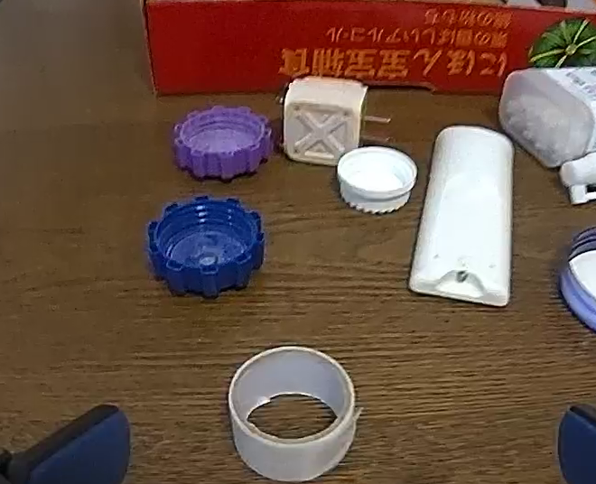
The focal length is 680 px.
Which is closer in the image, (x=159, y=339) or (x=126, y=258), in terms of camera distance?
(x=159, y=339)

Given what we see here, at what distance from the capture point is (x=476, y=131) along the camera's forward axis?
37.8cm

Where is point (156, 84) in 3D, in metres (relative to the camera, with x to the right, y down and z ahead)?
(-0.097, -0.106, 0.442)

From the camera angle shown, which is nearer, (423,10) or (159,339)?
(159,339)

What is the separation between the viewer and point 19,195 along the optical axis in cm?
36.6

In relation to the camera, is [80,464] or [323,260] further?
[323,260]

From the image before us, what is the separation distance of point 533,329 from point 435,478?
92mm

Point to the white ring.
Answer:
[293, 424]

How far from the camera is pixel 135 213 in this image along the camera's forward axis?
35.1 centimetres

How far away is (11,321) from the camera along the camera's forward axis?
0.292m

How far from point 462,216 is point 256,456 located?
6.37 inches

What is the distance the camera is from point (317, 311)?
0.980 feet

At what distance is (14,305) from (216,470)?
0.133m

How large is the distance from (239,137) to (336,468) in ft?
0.661

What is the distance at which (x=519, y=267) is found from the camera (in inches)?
12.59

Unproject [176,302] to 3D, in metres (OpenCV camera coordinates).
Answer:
(-0.055, 0.027, 0.302)

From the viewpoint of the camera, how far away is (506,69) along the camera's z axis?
440mm

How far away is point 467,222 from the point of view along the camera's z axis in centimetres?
32.1
